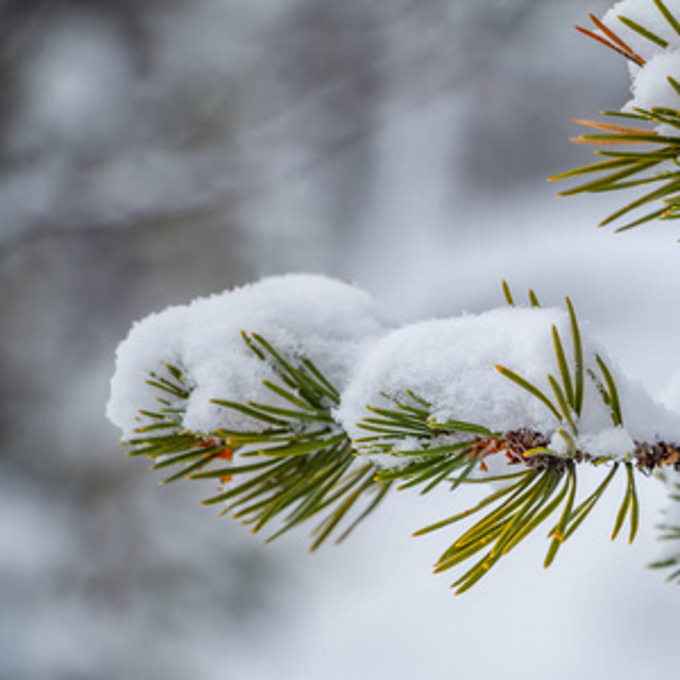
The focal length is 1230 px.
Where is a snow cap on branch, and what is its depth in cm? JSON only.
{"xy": [225, 350], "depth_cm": 37.0}
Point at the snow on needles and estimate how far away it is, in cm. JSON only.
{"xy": [486, 391], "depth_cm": 33.3}
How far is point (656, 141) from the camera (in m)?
0.326
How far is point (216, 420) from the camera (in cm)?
35.9
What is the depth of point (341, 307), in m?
0.398
